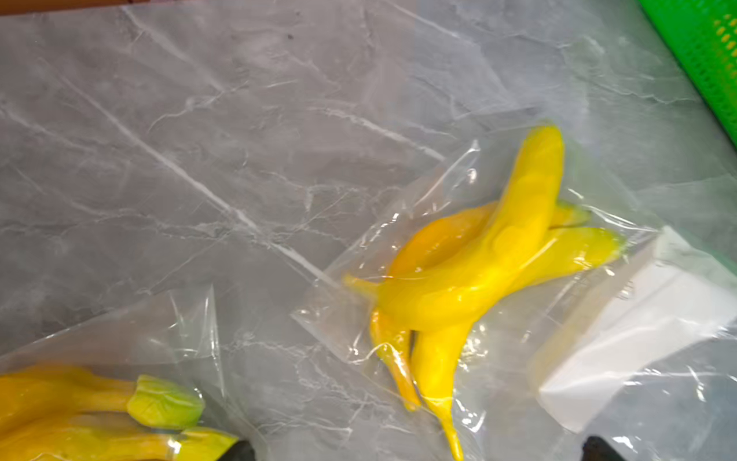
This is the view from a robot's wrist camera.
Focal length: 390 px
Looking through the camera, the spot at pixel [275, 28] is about 14.2 in away.
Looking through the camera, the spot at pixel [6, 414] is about 8.0 in away.
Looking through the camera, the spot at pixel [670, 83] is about 13.3 in away.
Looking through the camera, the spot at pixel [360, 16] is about 14.4 in away.
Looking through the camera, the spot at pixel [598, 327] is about 7.5 in away.
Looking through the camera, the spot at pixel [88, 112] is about 13.1 in away.
